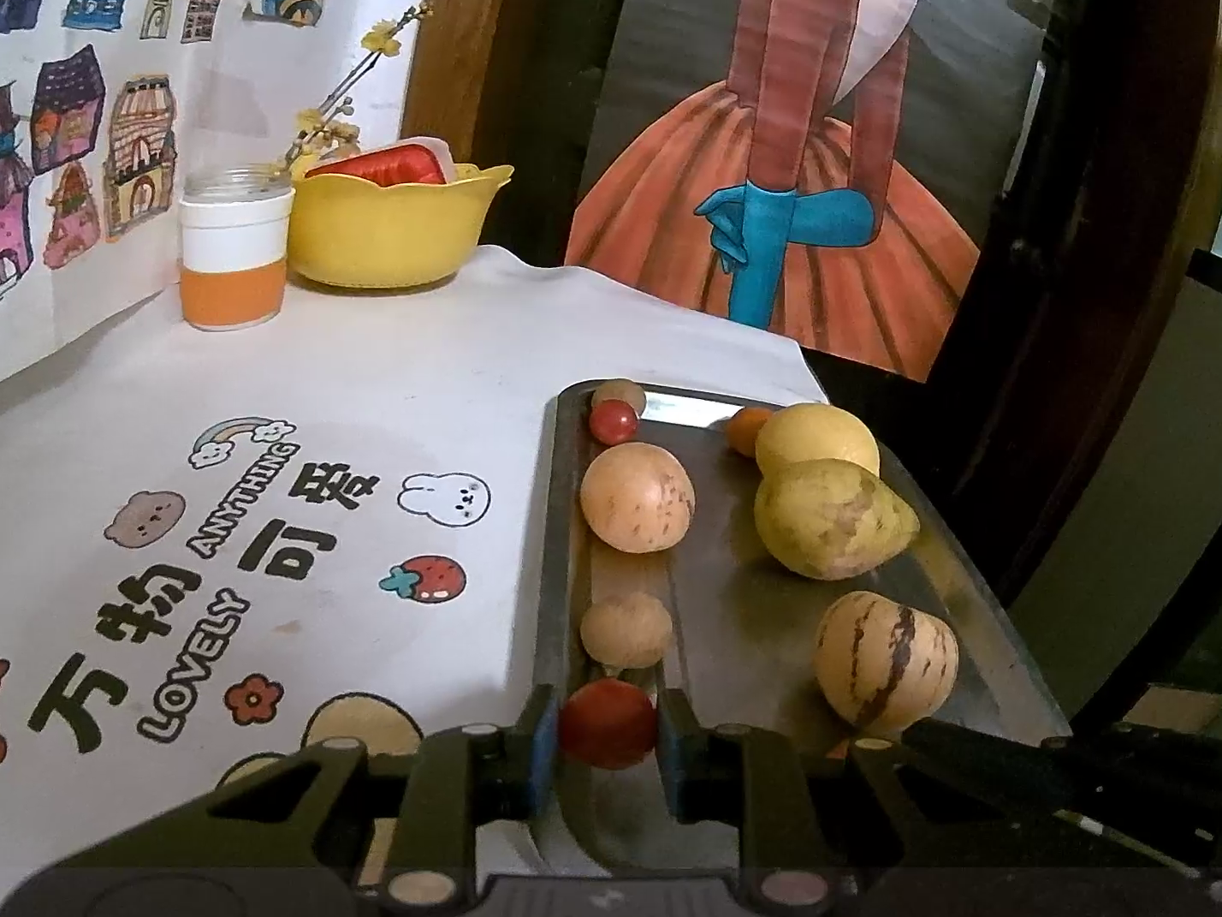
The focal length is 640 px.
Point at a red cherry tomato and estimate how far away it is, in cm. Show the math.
Position in the image: (609, 723)
Edges: (601, 767), (615, 679)
Size in the image = √((615 − 601)² + (767 − 679)²) = 89 px
True size ≈ 2.2 cm
Depth = focal length × true size ÷ size in the image = 640 × 2.2 ÷ 89 = 15.8 cm
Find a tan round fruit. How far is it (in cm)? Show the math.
Position in the image: (637, 499)
Edges: (581, 504), (693, 490)
Size in the image = √((693 − 581)² + (504 − 490)²) = 113 px
True size ≈ 4.5 cm
Depth = focal length × true size ÷ size in the image = 640 × 4.5 ÷ 113 = 25.5 cm
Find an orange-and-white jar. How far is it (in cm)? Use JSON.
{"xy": [234, 213], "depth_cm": 30.9}
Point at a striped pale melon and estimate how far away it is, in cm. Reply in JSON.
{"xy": [885, 661], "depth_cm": 17.9}
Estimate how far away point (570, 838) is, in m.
0.147
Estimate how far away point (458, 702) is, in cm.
18.7
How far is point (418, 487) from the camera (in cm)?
27.0
